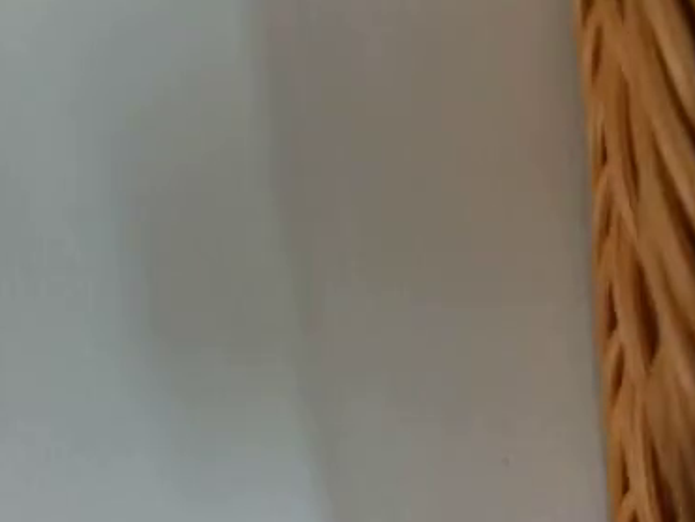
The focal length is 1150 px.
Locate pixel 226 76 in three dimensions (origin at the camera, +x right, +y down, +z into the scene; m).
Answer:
(-0.017, -0.026, 0.165)

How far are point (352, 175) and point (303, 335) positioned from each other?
25 mm

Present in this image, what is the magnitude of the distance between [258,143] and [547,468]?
0.067 metres

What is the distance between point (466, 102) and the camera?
0.175m

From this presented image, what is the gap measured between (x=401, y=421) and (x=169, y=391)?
36 millimetres

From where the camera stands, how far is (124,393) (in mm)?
163

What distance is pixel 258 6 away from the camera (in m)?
0.166

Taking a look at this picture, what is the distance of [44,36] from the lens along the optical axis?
6.24 inches

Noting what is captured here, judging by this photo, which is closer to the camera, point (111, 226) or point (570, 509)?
point (111, 226)

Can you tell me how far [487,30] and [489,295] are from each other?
0.039 metres

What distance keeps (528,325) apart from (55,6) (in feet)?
0.274

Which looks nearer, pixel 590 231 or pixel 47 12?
pixel 47 12

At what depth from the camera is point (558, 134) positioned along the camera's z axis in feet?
0.585

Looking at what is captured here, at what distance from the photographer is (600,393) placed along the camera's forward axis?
0.597 ft

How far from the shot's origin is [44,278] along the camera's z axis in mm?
160

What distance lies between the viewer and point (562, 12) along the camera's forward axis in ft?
0.583

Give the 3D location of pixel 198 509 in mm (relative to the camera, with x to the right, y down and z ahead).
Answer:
(-22, 37, 167)

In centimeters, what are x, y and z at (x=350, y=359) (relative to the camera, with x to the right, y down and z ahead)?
(0.0, 1.5, 17.2)

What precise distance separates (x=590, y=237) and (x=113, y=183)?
7.2cm

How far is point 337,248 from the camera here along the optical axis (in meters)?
0.170

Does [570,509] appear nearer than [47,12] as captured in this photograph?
No
